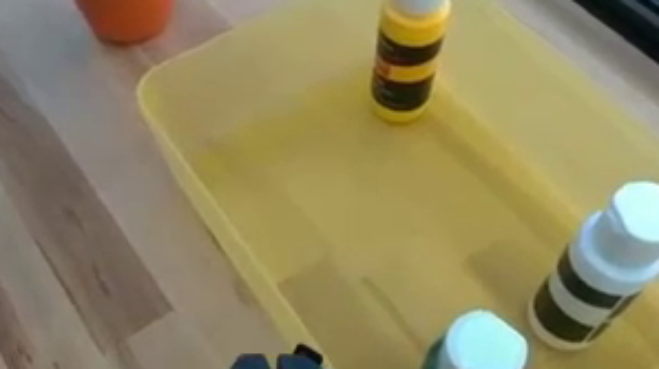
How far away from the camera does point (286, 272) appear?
0.377m

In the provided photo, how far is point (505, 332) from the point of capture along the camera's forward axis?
0.832ft

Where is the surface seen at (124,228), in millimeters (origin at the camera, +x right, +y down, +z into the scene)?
(-114, 24, 388)

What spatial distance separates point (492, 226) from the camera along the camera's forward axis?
1.304ft

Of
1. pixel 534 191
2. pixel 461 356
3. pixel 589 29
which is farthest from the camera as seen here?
pixel 589 29

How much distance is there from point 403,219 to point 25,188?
0.217m

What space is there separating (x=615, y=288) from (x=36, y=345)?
26.8 centimetres

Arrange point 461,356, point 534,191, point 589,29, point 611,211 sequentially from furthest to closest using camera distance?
point 589,29, point 534,191, point 611,211, point 461,356

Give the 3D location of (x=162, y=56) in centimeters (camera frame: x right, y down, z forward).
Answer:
(-10.9, -8.3, 46.3)

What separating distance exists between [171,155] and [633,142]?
21.5 cm

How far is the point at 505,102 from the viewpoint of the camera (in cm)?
41.8

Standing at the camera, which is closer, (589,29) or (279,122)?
(279,122)

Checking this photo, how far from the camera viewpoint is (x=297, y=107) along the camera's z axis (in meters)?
0.439

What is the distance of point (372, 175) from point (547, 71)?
3.99 inches

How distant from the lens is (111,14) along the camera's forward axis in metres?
0.439

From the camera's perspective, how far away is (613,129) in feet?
1.194

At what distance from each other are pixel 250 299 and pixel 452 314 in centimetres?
10.1

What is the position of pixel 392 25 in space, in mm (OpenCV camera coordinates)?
(30, -79, 382)

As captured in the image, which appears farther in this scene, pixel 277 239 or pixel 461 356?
pixel 277 239

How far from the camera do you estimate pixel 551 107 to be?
39.3 centimetres

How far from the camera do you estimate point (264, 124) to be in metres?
0.431

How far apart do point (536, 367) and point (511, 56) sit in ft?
0.528

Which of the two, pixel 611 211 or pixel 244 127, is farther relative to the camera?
pixel 244 127
